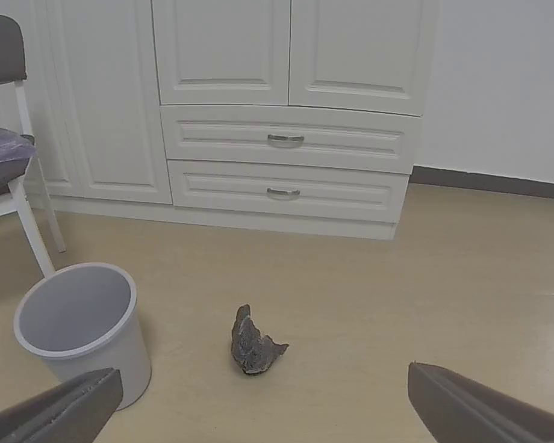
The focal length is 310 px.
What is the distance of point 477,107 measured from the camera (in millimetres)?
1292

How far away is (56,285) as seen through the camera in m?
0.533

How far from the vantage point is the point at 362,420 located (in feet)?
1.807

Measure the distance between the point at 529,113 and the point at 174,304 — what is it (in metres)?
1.759

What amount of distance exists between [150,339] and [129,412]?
19.6 cm

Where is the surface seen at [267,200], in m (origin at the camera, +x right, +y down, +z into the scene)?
(-0.032, -0.072, 1.049)

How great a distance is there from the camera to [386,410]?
566 mm

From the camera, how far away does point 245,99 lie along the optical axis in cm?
87.6

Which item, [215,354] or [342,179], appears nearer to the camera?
[215,354]

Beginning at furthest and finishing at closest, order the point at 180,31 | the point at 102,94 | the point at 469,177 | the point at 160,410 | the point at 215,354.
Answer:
1. the point at 469,177
2. the point at 102,94
3. the point at 180,31
4. the point at 215,354
5. the point at 160,410

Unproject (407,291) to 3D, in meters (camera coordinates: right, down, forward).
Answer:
(0.385, 0.203, 0.873)

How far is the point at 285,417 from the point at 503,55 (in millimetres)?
1634

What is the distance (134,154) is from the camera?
100.8 centimetres

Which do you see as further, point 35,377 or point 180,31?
point 180,31

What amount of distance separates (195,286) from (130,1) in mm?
868

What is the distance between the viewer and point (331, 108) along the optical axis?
34.05 inches

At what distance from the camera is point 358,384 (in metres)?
0.622

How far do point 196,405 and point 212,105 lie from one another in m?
0.793

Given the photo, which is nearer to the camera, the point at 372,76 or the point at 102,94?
the point at 372,76

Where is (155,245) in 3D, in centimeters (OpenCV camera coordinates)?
(-41.9, 8.3, 102.9)

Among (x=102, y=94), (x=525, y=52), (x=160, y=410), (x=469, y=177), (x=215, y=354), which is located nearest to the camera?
(x=160, y=410)

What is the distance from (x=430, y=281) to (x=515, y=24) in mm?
1227

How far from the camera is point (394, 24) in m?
0.725
